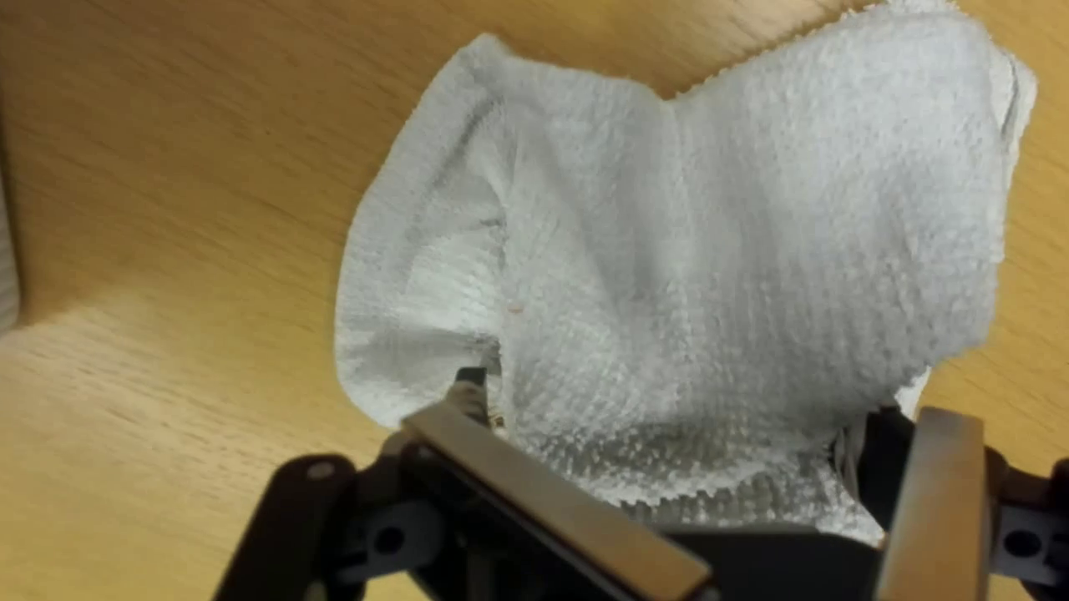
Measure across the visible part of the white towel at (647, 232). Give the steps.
Actual size ≈ 16.4 cm
Endpoints: (375, 180), (993, 299)
Size in the image = √((993 - 375)² + (299 - 180)²) = 629 px
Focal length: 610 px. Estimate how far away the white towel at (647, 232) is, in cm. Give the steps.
Depth = focal length · actual size / size in the image = 610 · 16.4 / 629 = 15.9 cm
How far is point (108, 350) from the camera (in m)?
0.209
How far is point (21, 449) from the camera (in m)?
0.219
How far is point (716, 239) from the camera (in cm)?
16.6
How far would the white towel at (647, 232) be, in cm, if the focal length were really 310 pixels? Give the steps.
Depth = focal length · actual size / size in the image = 310 · 16.4 / 629 = 8.1 cm
